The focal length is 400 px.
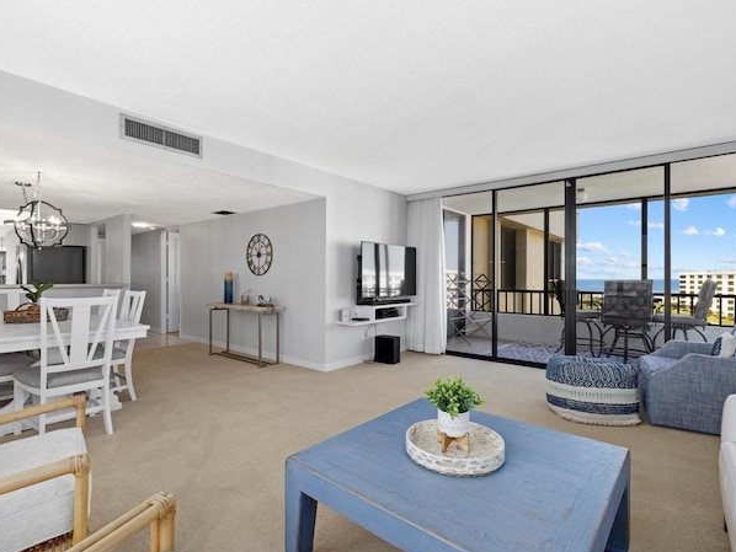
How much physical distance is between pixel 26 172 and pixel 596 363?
18.3 ft

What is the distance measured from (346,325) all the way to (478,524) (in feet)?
12.9

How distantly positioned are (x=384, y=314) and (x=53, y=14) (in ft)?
14.7

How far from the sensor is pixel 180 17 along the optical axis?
1984mm

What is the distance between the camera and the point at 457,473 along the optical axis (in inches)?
59.7

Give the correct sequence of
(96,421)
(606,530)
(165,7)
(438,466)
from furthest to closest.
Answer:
(96,421) → (165,7) → (438,466) → (606,530)

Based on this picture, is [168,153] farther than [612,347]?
No

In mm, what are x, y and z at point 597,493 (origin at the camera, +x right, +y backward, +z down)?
(794, -1411, 754)

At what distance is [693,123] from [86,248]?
9597 mm

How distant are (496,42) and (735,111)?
93.8 inches

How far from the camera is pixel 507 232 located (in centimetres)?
596

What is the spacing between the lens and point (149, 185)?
167 inches

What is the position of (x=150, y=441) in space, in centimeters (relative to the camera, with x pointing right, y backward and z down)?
(-153, -279, 117)

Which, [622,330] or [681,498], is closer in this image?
[681,498]

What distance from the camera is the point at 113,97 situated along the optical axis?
9.43 feet

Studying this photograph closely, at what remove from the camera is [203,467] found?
2438mm

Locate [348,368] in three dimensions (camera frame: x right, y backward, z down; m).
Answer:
(-0.25, -5.13, 1.18)

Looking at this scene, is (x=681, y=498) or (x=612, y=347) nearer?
(x=681, y=498)

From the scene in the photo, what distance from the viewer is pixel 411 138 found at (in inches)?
147

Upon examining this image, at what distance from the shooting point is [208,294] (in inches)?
265

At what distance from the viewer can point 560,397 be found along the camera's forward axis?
340 centimetres

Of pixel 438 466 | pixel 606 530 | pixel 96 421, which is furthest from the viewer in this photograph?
pixel 96 421

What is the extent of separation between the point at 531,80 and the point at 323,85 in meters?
1.38
